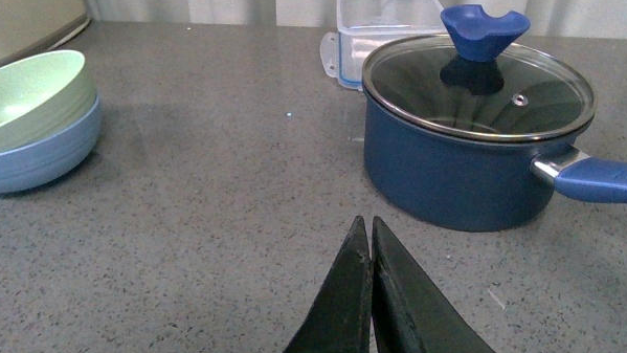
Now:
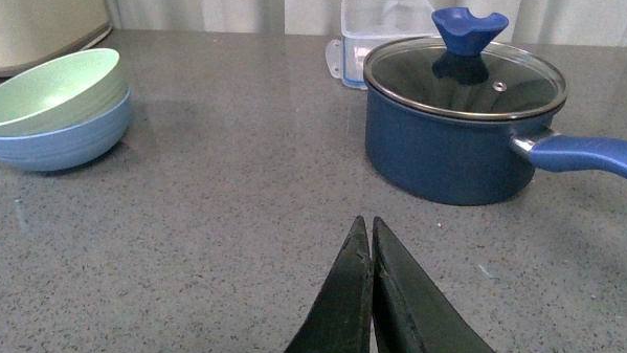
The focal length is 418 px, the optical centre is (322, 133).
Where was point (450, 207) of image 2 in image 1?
[460, 234]
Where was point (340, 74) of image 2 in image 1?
[336, 73]
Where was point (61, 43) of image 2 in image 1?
[31, 38]
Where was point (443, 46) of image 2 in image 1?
[451, 47]
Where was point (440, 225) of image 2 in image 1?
[449, 257]
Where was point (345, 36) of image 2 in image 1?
[342, 32]
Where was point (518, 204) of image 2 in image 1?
[536, 229]
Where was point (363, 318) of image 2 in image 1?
on the gripper
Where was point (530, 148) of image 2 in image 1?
[555, 174]
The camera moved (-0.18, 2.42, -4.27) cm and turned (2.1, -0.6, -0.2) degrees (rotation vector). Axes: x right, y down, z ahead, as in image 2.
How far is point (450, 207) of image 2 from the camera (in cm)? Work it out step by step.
Same point in image 1: (460, 234)
Lens distortion: small
Corrected for the turn = (460, 234) rotated by (-2.1, 0.6, 0.2) degrees = (466, 251)
Shift in y = 251 − 207 = 44 px
Pixels from centre = 251 − 133 = 118 px
Depth = (focal length × move down − pixels from centre × move ahead) ÷ shift = (418 × 2.42 − 118 × (-4.27)) ÷ 44 = (1011.56 − (-503.86)) ÷ 44 = 1515.42 ÷ 44 = 34.4 cm
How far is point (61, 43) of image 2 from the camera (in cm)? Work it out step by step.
Same point in image 1: (31, 38)
Lens distortion: small
Corrected for the turn = (31, 38) rotated by (-2.1, 0.6, 0.2) degrees = (40, 54)
Shift in x = 40 − 61 = -21 px
Pixels from centre = 40 − 322 = -282 px
Depth = (focal length × move right − pixels from centre × move ahead) ÷ shift = (418 × (-0.18) − (-282) × (-4.27)) ÷ (-21) = (-75.24 − 1204.14) ÷ (-21) = -1279.38 ÷ (-21) = 60.9 cm
